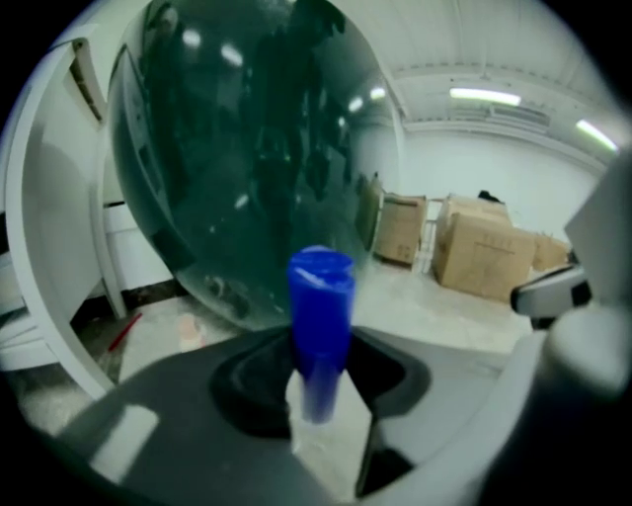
> How far does the surface at (446,302) sit from the surface at (398,306)?
It's about 0.286 m.
> Can you tell how far the surface at (445,324) is from the camera?
0.438 m or so.
> Now determine: the surface at (450,196) or the surface at (433,186), which is farther from the camera?
That's the surface at (433,186).
> If you measured straight from the surface at (445,324) to the surface at (430,221) with a ruler, what would you get?
Roughly 1.692 m.
> Determine whether the surface at (430,221) or the surface at (398,306) is closer to the camera.
Pretty sure it's the surface at (398,306).
> What's the range from the camera to the surface at (446,302)?
Estimated at 0.573 m.
